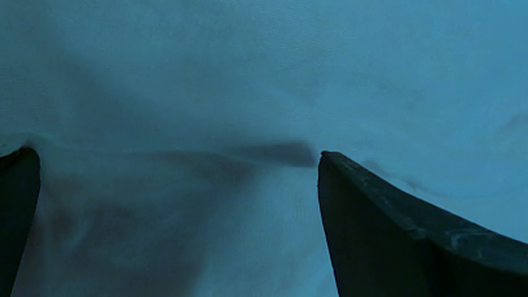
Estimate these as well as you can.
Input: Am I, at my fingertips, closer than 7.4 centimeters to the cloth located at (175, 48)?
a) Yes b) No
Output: a
